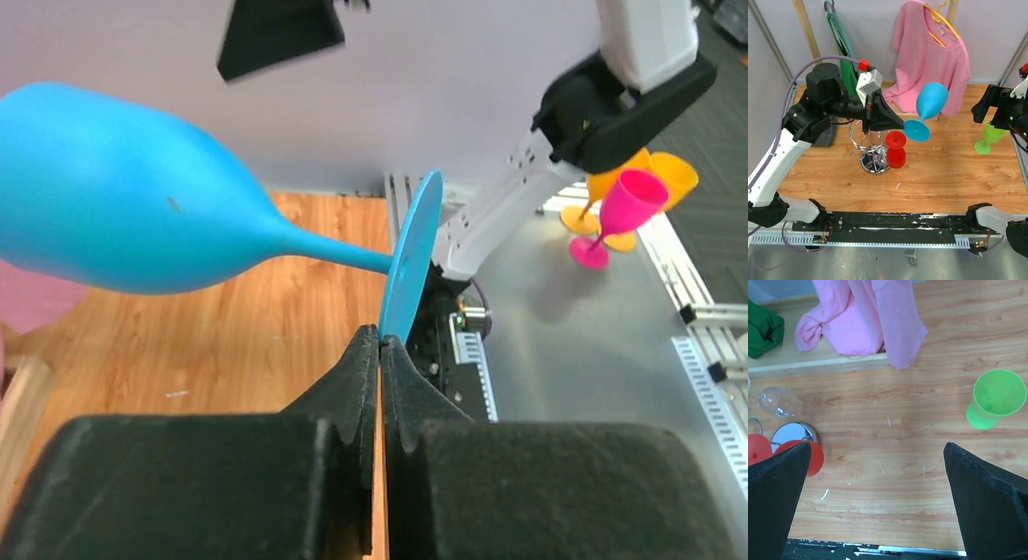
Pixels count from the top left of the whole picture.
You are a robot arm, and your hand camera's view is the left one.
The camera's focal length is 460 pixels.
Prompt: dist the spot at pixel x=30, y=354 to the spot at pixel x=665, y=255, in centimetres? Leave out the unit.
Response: 104.4

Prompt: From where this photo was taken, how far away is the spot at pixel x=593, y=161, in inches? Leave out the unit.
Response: 16.9

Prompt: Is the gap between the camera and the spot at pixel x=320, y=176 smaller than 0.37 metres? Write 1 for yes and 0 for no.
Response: 0

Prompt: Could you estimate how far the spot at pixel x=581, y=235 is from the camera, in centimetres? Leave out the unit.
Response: 86.2

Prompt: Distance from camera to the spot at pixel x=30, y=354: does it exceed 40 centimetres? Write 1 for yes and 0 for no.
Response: 1

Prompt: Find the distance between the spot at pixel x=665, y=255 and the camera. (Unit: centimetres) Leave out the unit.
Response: 86.4

